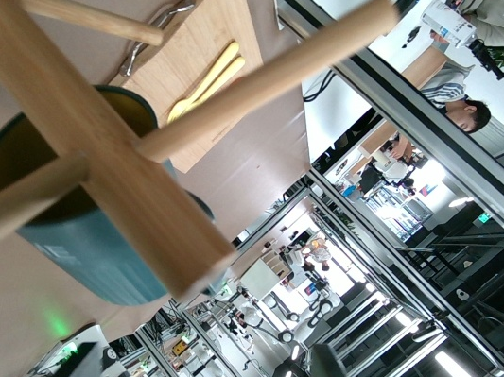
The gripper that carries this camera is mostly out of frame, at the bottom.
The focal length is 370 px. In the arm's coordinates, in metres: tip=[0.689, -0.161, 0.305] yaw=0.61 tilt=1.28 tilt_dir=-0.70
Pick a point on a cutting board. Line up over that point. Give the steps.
Cutting board: at (170, 76)
Going straight down, the gripper lands at: (136, 281)
Error right in the picture ≈ 0.177 m
Error up in the picture ≈ -0.220 m, ignoring height (the point only appears above the landing spot because of the viewpoint)
Picture right, in the arm's axes = (cos(yaw), sin(yaw)) = (cos(0.61), sin(0.61)) = (0.820, 0.573)
Picture up, in the arm's axes = (-sin(yaw), cos(yaw)) = (-0.573, 0.820)
Move = error right * picture right + error up * picture up = 0.177 * (0.820, 0.573) + (-0.220) * (-0.573, 0.820) = (0.271, -0.079) m
New position = tip + move = (0.689, -0.161) + (0.271, -0.079) = (0.960, -0.240) m
Distance to move = sqrt(0.271^2 + (-0.079)^2) = 0.282 m
Lined up before moving (within 0.02 m)? 0.282 >= 0.02, so no
